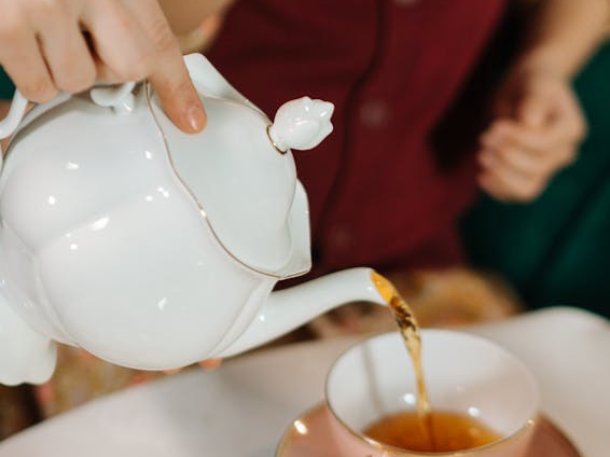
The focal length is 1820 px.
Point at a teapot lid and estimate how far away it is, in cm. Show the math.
Location: (244, 172)
Edge pixels: (189, 56), (292, 274)
Apparent size = sqrt((292 - 189)**2 + (274 - 56)**2) = 241 px
Actual size ~ 10.0 cm
Depth = focal length * actual size / apparent size = 1820 * 10.0 / 241 = 75.5 cm
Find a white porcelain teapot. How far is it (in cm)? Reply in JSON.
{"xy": [139, 232], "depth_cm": 73.8}
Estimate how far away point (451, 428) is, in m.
0.938
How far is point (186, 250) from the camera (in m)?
0.741
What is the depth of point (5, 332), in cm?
80.0
